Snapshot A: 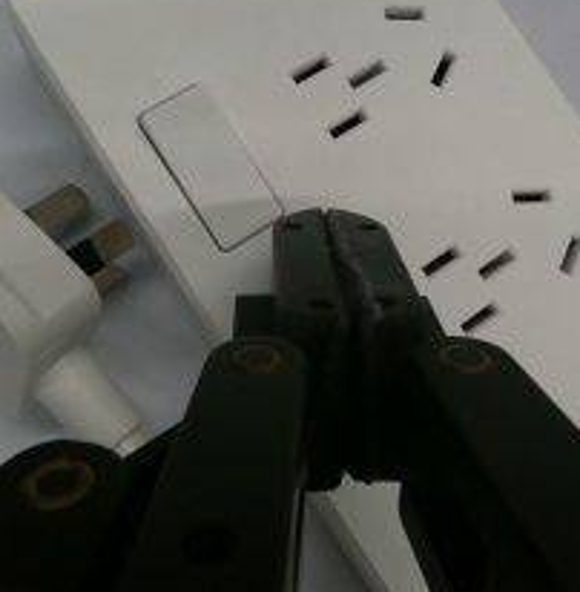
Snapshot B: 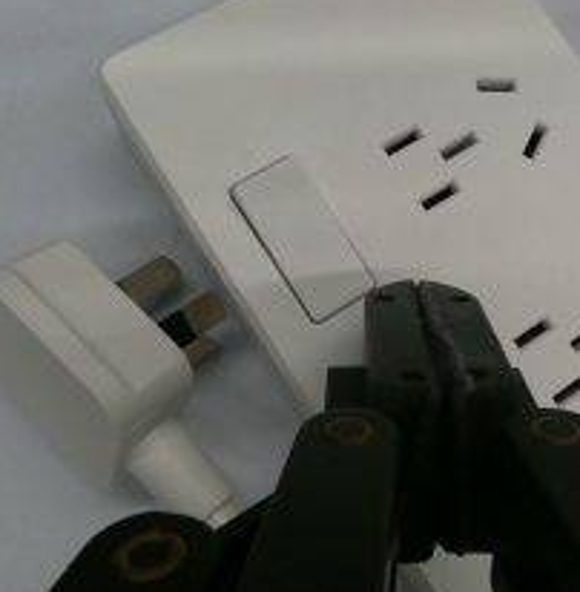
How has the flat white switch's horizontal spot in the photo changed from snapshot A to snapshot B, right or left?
right
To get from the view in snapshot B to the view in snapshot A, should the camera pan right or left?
right
